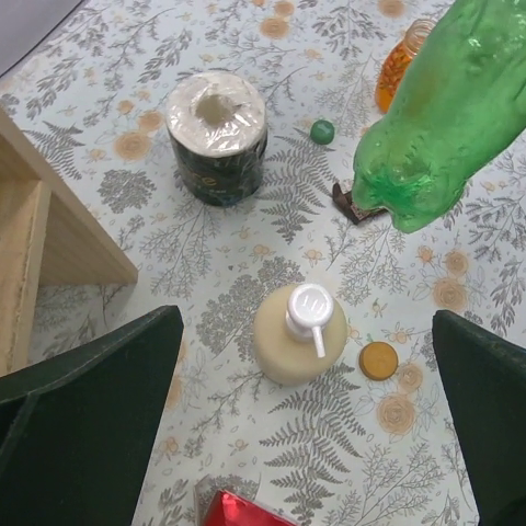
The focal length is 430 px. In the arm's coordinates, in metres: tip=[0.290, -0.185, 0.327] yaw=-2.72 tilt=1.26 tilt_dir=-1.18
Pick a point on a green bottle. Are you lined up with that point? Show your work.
Green bottle: at (496, 59)
Going straight down, the gripper lands at: (275, 396)
Error right in the image: about 0.068 m
Error up in the image: about 0.092 m
Image right, in the arm's axes = (cos(yaw), sin(yaw)) = (cos(-2.72), sin(-2.72)) = (-0.912, -0.409)
Image up, in the arm's axes = (-sin(yaw), cos(yaw)) = (0.409, -0.912)
Move = error right * image right + error up * image up = 0.068 * (-0.912, -0.409) + 0.092 * (0.409, -0.912) = (-0.024, -0.112) m
Goal = tip + move = (0.290, -0.185) + (-0.024, -0.112) = (0.266, -0.297) m
Distance to move = sqrt((-0.024)^2 + (-0.112)^2) = 0.115 m
Lined up (within 0.02 m)? 0.115 >= 0.02, so no
